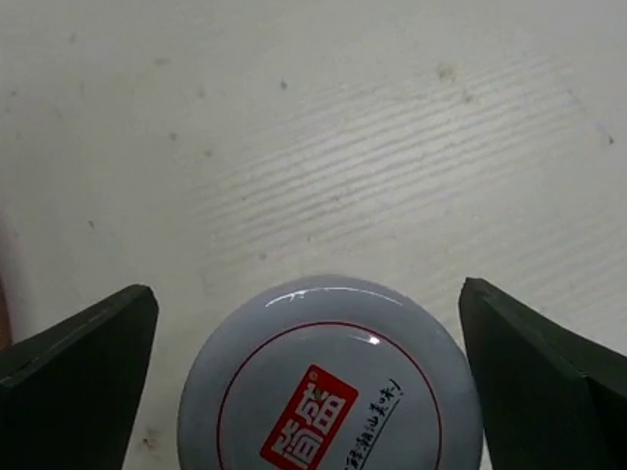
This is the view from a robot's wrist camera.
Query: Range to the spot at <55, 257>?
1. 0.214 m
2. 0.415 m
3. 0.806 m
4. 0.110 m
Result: 1
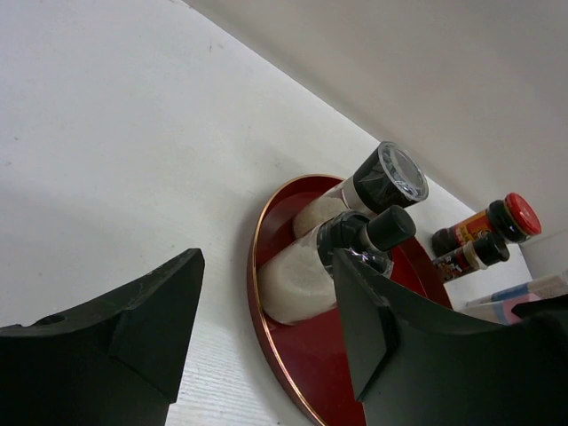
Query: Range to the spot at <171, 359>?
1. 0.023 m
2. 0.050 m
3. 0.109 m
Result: 3
